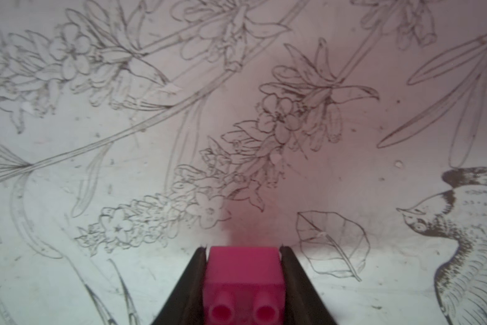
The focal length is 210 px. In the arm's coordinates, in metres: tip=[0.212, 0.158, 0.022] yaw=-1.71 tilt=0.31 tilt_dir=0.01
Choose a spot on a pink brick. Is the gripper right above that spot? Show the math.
Pink brick: pixel (243, 286)
Spot straight below the gripper: (244, 260)
Gap right in the picture ≈ 0.000 m
Gap up in the picture ≈ 0.006 m, after correcting for the viewing angle (in raw pixels, the point is below the landing spot)
Picture right, in the arm's axes = (cos(yaw), sin(yaw)) = (cos(-1.71), sin(-1.71)) = (-0.139, -0.990)
Picture up, in the arm's axes = (-sin(yaw), cos(yaw)) = (0.990, -0.139)
Move = gap right * picture right + gap up * picture up = 0.000 * (-0.139, -0.990) + 0.006 * (0.990, -0.139) = (0.006, -0.001) m
Target = tip + move = (0.212, 0.158) + (0.006, -0.001) = (0.218, 0.157) m
Distance to move = sqrt(0.006^2 + (-0.001)^2) = 0.006 m
Lined up (within 0.02 m)? 0.006 < 0.02, so yes
